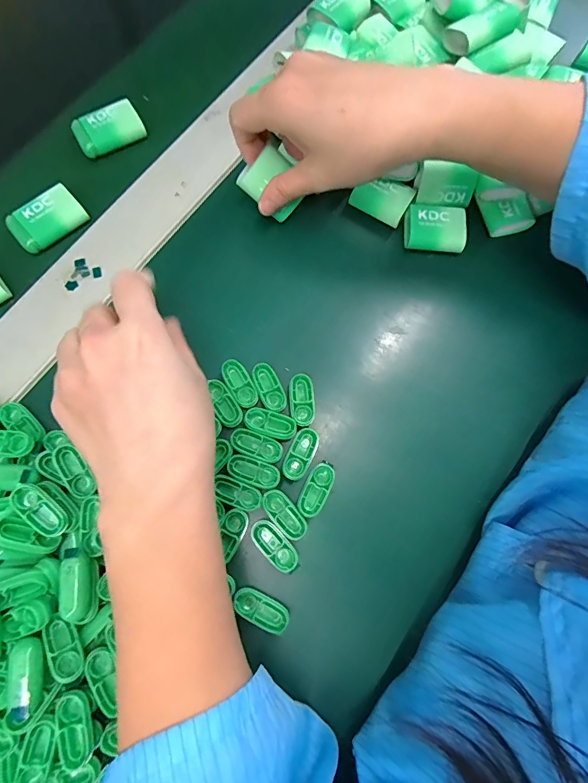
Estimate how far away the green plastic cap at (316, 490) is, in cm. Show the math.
Opposite edges: (329, 464), (304, 517)
Real size: about 3.7 cm
Size in pixels = sqrt((329 - 304)^2 + (517 - 464)^2) = 59 px
Focal length: about 420 px
Distance from the camera = focal length * real size / size in pixels = 420 * 3.7 / 59 = 26.3 cm
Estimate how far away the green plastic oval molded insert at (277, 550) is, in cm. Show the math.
Opposite edges: (255, 523), (294, 570)
Real size: about 3.8 cm
Size in pixels = sqrt((294 - 255)^2 + (570 - 523)^2) = 61 px
Distance from the camera = focal length * real size / size in pixels = 420 * 3.8 / 61 = 26.2 cm
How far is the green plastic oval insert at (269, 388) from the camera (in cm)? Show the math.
Opposite edges: (257, 364), (281, 412)
Real size: about 3.6 cm
Size in pixels = sqrt((281 - 257)^2 + (412 - 364)^2) = 54 px
Distance from the camera = focal length * real size / size in pixels = 420 * 3.6 / 54 = 28.0 cm
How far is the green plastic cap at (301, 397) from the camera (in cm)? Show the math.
Opposite edges: (300, 374), (303, 427)
Real size: about 3.5 cm
Size in pixels = sqrt((303 - 300)^2 + (427 - 374)^2) = 53 px
Distance from the camera = focal length * real size / size in pixels = 420 * 3.5 / 53 = 27.7 cm
